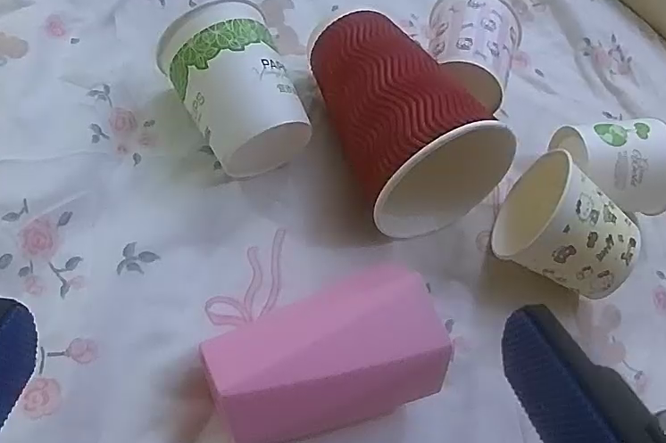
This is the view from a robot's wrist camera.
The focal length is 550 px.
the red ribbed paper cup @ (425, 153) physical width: 0.071 m
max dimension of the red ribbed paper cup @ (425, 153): 0.133 m
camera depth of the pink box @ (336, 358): 0.200 m
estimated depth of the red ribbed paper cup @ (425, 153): 0.245 m
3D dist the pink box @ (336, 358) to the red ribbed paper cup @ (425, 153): 0.101 m
